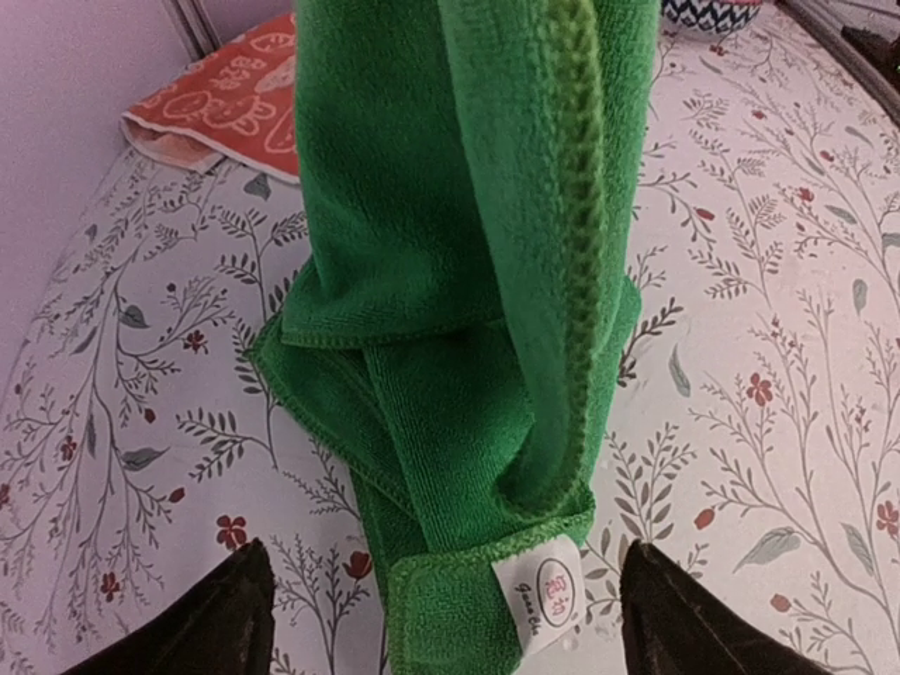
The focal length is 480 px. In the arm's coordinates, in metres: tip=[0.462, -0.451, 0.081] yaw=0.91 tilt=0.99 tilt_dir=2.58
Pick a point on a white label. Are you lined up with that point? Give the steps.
White label: pixel (542, 582)
Going straight down, the gripper lands at: (465, 576)
Offset right in the image ≈ 0.021 m
Offset up in the image ≈ -0.003 m
Image right, in the arm's axes = (cos(yaw), sin(yaw)) = (cos(0.91), sin(0.91)) = (0.614, 0.790)
Image up, in the arm's axes = (-sin(yaw), cos(yaw)) = (-0.790, 0.614)
Move = offset right × image right + offset up × image up = 0.021 × (0.614, 0.790) + (-0.003) × (-0.790, 0.614) = (0.015, 0.015) m
Target = tip + move = (0.462, -0.451) + (0.015, 0.015) = (0.477, -0.436) m
Distance to move = √(0.015² + 0.015²) = 0.021 m
Lined up (within 0.02 m)? 0.021 ≥ 0.02, so no
